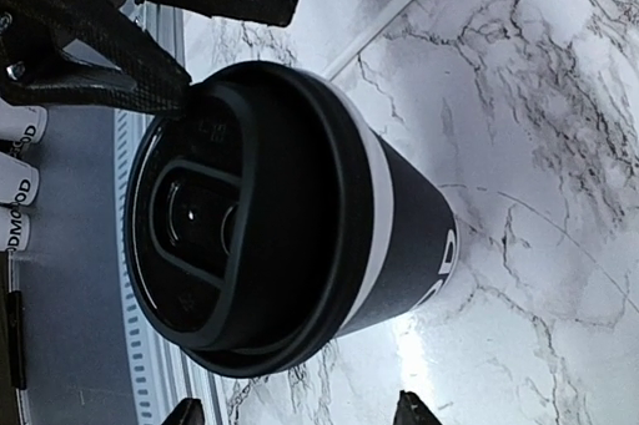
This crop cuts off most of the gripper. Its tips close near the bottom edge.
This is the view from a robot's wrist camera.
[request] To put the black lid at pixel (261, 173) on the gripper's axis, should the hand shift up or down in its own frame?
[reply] up
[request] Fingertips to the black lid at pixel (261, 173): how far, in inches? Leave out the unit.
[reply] 2.3
